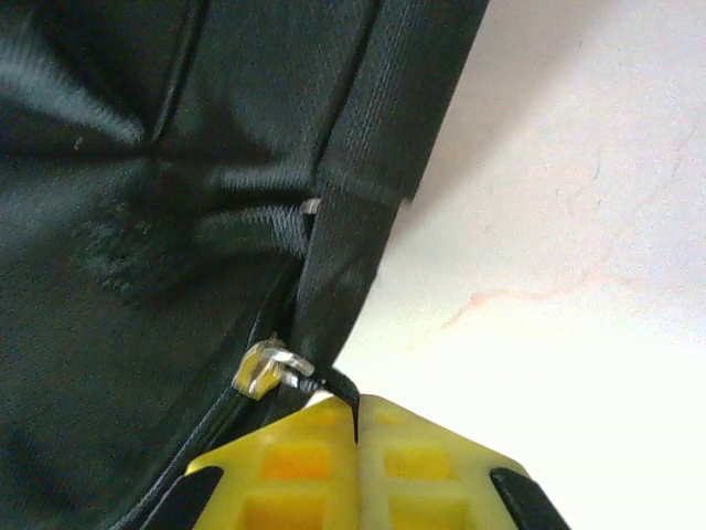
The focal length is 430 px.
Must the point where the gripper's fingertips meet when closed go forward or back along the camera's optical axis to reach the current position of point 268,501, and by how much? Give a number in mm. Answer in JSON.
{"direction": "back", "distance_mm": 35}

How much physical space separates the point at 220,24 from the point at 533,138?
0.104m

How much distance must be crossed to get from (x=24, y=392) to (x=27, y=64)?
0.112 metres

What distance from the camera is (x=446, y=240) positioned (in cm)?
14.7

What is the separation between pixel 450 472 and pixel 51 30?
0.536ft

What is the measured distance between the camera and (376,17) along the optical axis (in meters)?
0.121

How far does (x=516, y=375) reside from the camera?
0.501 ft

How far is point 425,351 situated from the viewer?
0.154 meters

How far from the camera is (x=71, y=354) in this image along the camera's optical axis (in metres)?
0.151

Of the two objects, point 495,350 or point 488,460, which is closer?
point 488,460

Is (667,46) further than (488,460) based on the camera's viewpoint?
Yes

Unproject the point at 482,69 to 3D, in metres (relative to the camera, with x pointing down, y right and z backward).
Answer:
(-0.062, 0.042, -0.136)

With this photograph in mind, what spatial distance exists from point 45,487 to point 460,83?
0.671ft

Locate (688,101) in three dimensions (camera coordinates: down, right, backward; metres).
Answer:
(-0.050, 0.105, -0.133)

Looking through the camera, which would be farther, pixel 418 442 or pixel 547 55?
pixel 547 55

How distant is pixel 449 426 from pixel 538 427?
0.105 ft

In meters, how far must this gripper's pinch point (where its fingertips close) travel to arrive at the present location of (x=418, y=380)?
0.067

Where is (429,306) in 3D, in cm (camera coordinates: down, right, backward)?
(1.5, 2.8, -15.1)

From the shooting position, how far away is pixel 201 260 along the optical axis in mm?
143

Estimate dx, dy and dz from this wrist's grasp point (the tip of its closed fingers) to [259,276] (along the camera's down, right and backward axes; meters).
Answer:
(-0.030, -0.031, -0.048)

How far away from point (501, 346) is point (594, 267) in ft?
0.133

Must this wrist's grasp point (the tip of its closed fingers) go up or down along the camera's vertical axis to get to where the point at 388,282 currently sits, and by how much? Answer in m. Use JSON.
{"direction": "up", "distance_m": 0.028}

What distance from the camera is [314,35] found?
0.127 m

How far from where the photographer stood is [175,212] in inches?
5.53

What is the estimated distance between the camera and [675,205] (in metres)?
0.138
